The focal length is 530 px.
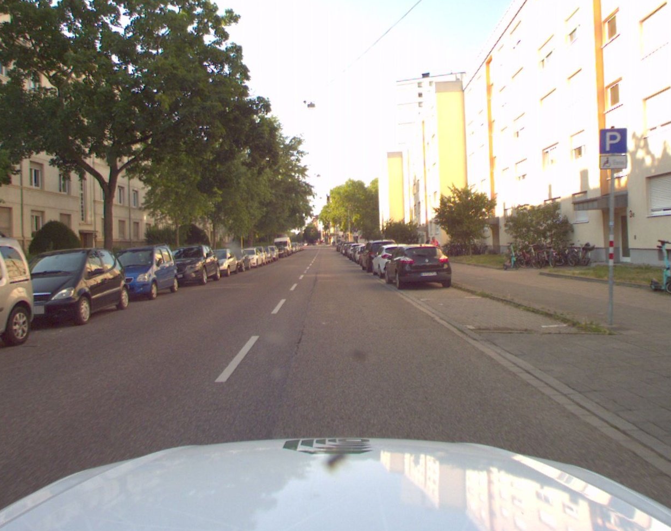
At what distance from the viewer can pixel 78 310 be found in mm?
10355

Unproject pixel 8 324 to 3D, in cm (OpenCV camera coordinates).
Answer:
(-516, 92, 822)

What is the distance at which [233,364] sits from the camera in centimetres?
690

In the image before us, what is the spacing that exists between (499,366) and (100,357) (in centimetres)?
530

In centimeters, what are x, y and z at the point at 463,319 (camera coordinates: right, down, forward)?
(251, 102, 1052)

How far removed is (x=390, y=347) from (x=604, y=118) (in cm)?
1921

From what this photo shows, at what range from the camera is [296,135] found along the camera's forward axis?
233 ft

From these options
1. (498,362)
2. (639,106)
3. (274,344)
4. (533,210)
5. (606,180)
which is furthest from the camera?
(533,210)

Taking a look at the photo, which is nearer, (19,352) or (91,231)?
(19,352)

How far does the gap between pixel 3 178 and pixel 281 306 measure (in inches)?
381

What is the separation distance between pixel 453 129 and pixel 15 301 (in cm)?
4524

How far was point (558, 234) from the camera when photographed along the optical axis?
25.2 m

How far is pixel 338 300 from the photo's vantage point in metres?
14.5

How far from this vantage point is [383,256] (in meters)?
23.3

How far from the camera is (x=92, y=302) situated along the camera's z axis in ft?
36.5

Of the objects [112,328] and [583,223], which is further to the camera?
[583,223]

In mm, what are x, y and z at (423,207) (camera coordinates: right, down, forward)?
(10407, -6876, 62722)

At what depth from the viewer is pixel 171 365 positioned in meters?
6.81

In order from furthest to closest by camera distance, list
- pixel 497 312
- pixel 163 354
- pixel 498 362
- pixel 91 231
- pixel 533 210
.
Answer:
pixel 91 231 → pixel 533 210 → pixel 497 312 → pixel 163 354 → pixel 498 362

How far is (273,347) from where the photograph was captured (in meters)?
7.94

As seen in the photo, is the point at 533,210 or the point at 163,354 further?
the point at 533,210

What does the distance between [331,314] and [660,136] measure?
13.7 meters

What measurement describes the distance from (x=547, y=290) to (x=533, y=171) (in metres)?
18.2
